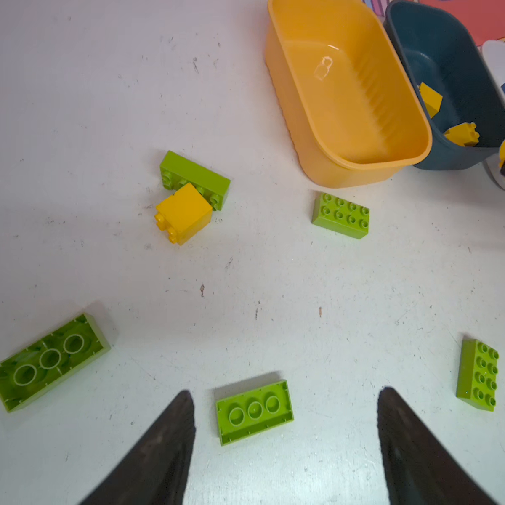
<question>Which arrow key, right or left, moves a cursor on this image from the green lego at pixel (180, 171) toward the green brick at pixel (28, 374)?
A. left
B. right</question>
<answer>A.</answer>
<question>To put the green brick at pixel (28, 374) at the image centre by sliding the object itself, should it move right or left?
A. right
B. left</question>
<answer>A.</answer>
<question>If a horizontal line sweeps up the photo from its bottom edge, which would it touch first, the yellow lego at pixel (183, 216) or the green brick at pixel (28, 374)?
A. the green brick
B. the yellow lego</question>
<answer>A.</answer>
